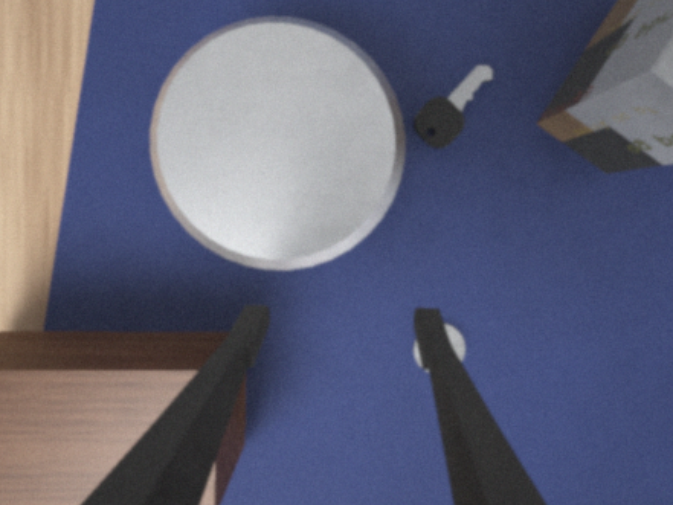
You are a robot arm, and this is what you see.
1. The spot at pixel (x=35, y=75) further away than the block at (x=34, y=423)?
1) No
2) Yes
2
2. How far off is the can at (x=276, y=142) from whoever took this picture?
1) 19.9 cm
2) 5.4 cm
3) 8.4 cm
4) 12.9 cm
4
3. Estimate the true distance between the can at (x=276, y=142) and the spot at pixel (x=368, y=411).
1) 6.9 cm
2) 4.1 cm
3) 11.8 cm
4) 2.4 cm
3
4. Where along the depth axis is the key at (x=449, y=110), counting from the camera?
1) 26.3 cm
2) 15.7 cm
2
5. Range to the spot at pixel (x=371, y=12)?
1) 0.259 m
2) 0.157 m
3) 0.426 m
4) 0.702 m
2
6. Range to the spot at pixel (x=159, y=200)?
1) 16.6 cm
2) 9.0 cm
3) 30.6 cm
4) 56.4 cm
1
